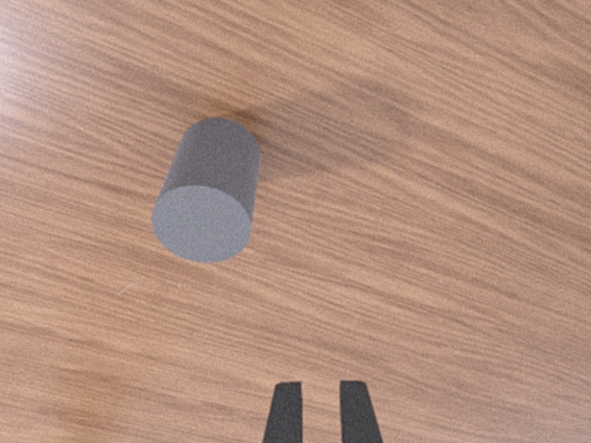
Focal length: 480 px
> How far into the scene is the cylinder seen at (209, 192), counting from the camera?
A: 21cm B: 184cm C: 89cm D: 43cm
A
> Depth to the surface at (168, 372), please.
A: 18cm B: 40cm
B
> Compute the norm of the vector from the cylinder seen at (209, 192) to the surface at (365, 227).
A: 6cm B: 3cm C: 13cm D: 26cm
C
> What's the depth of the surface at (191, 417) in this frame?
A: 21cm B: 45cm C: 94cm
B
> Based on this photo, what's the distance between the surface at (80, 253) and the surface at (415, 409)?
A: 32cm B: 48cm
A
